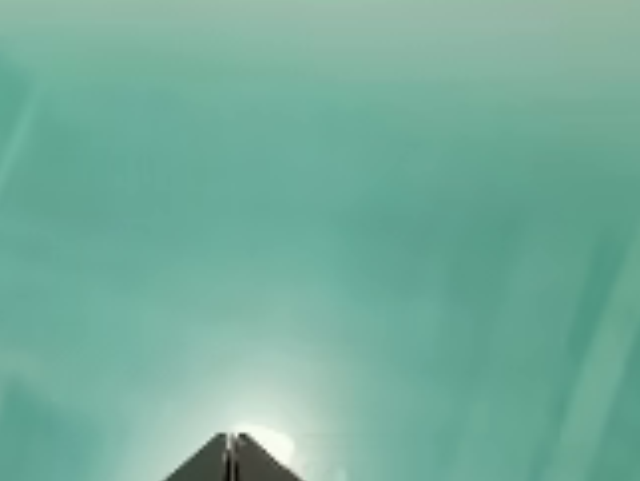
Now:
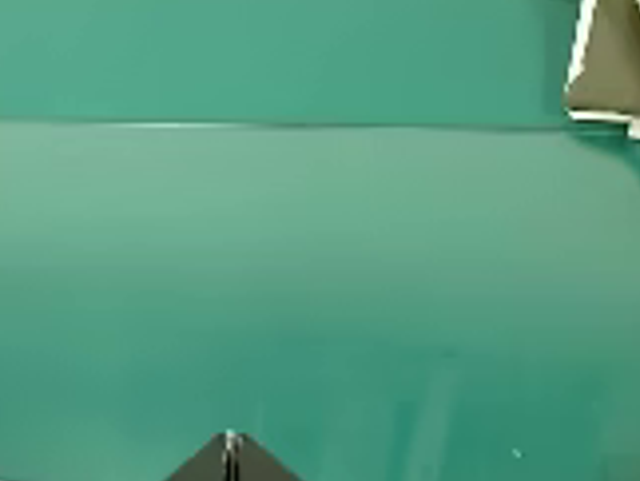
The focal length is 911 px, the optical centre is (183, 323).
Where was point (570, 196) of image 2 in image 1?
out of view
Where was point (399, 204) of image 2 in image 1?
out of view
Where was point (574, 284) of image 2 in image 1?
out of view
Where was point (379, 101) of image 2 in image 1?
out of view
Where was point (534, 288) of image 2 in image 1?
out of view
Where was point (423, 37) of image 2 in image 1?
out of view
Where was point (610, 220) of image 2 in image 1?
out of view
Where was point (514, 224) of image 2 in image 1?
out of view
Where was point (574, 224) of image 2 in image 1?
out of view
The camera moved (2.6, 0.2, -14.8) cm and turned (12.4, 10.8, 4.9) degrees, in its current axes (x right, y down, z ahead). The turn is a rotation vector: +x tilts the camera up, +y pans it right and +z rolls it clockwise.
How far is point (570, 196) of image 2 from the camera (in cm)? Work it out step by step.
Same point in image 1: out of view, so can't triangulate
Depth by eye ≈ 62.2 cm
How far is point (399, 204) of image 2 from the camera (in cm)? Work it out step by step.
Same point in image 1: out of view, so can't triangulate
Depth by eye ≈ 63.4 cm
